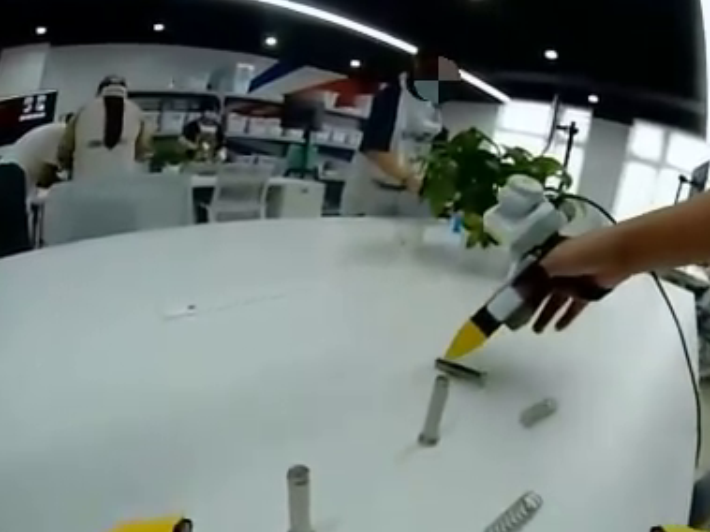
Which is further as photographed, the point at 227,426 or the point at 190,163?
the point at 190,163

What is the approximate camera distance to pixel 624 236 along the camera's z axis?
304mm

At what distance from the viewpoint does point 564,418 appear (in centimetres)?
32.8

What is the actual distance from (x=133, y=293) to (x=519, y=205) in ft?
1.77

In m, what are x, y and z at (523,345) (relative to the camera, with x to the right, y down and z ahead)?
(0.230, 0.106, 0.501)

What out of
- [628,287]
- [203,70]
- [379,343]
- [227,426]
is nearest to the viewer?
[227,426]

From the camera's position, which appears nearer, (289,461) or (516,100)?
(289,461)

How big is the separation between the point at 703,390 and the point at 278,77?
595.8 cm

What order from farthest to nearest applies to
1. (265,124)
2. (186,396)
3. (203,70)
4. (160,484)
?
1. (265,124)
2. (203,70)
3. (186,396)
4. (160,484)

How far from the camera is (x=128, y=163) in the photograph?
2.00 m

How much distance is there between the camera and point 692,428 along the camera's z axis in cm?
30.9

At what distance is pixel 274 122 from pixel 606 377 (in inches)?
210.83

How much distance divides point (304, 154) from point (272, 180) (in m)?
1.11

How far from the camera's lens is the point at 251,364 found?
0.39 metres

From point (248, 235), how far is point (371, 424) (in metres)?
0.79

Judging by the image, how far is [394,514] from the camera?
0.21 m

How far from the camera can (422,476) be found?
0.25 m

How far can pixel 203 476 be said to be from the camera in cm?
22.8

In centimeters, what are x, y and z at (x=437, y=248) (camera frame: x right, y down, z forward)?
(23.2, -5.3, 111.5)

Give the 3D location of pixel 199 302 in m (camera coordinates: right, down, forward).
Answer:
(-0.221, 0.043, 0.531)

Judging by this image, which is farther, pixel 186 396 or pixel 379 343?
pixel 379 343

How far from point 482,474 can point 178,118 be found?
5.20m

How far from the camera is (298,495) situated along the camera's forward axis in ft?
0.57
